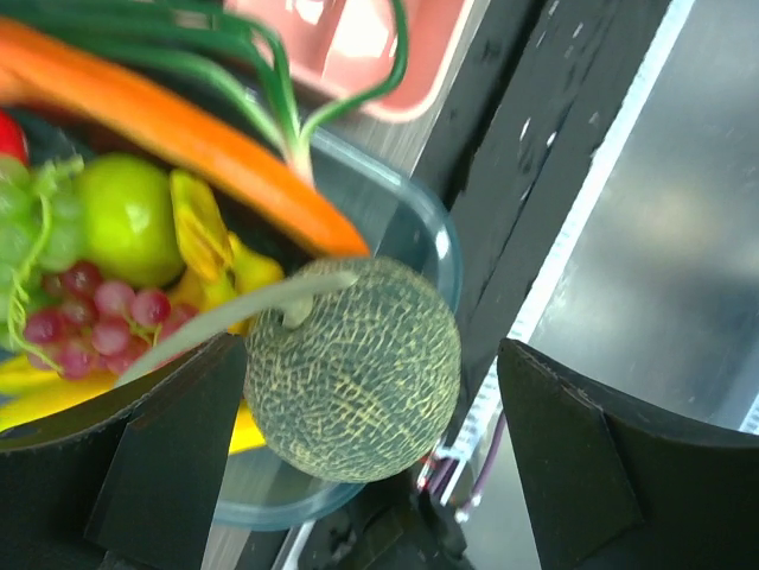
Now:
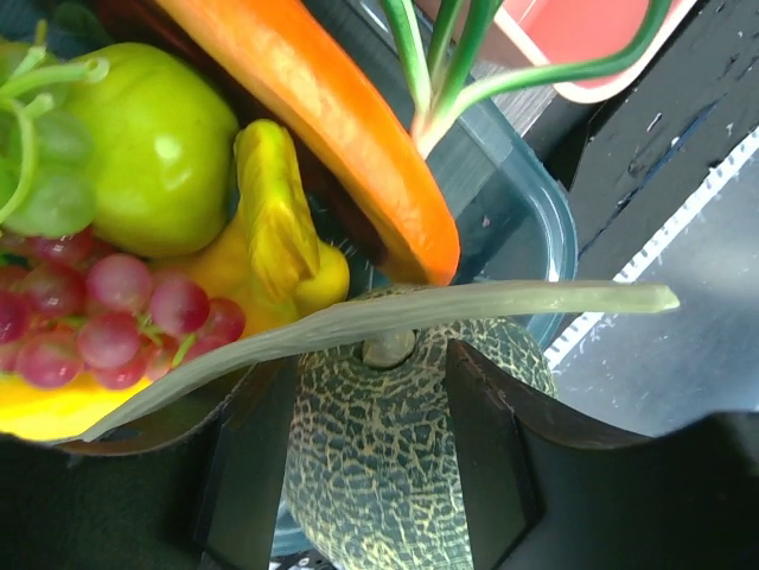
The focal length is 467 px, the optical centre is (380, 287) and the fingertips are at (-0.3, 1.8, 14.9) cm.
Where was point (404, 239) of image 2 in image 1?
[306, 234]
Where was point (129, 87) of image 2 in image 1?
[107, 177]
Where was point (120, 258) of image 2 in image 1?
[112, 282]
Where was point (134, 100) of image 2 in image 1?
[111, 184]
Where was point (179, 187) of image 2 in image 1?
[142, 230]
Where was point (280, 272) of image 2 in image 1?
[199, 256]
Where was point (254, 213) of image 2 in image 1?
[175, 223]
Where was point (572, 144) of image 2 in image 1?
[465, 161]
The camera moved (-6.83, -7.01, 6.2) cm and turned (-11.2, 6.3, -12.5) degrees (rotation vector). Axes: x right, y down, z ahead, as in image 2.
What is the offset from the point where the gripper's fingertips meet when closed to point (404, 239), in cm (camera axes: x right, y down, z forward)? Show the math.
Same point in image 1: (306, 234)
Lens distortion: small
Without the rotation = (306, 234) rotated by (11.2, -6.3, 12.5) degrees = (272, 114)
Parallax in x = 272 - 404 = -132 px
Pixels from centre = 272 - 380 = -108 px
Depth = (focal length * move right - pixels from centre * move ahead) / parallax = (467 * (-6.83) - (-108) * 6.2) / (-132) = (-3189.61 - (-669.6)) / (-132) = -2520.01 / (-132) = 19.1 cm
Right of the camera = (x - centre x) * depth / focal length = (404 - 380) * 19.1 / 467 = 1.0 cm
Down from the camera = (y - centre y) * depth / focal length = (239 - 287) * 19.1 / 467 = -2.0 cm
From the fingertips = (right, down, depth) - fingertips = (1.0, -2.0, 19.1) - (-0.3, 1.8, 14.9) = (1.3, -3.8, 4.2) cm
If I closed now, would that point be between the fingertips? no
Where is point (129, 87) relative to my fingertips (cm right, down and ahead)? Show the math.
Same point in image 1: (107, 177)
Lens distortion: small
Without the rotation = (107, 177) rotated by (11.2, -6.3, 12.5) degrees = (52, -12)
Parallax in y = -12 - 87 = -99 px
Pixels from centre = -12 - 287 = -299 px
Depth = (focal length * move down - pixels from centre * move ahead) / parallax = (467 * (-7.01) - (-299) * 6.2) / (-99) = (-3273.67 - (-1853.8)) / (-99) = -1419.87 / (-99) = 14.3 cm
Right of the camera = (x - centre x) * depth / focal length = (129 - 380) * 14.3 / 467 = -7.7 cm
Down from the camera = (y - centre y) * depth / focal length = (87 - 287) * 14.3 / 467 = -6.1 cm
From the fingertips = (right, down, depth) - fingertips = (-7.7, -6.1, 14.3) - (-0.3, 1.8, 14.9) = (-7.4, -7.9, -0.6) cm
If I closed now, would that point be between the fingertips? no
